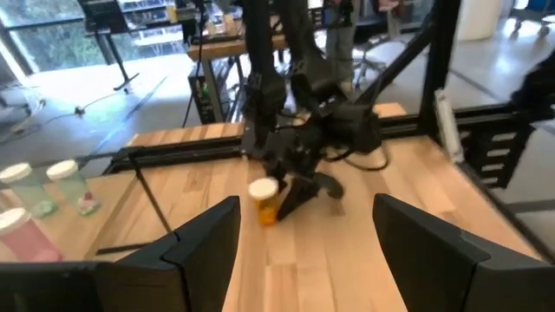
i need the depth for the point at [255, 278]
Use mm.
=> 390 mm
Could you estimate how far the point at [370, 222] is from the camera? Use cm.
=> 44.9 cm
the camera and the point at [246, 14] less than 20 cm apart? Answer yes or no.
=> no
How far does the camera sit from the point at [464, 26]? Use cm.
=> 360.8 cm
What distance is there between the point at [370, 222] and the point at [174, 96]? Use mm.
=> 3291 mm
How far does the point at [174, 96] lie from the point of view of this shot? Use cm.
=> 331.0 cm
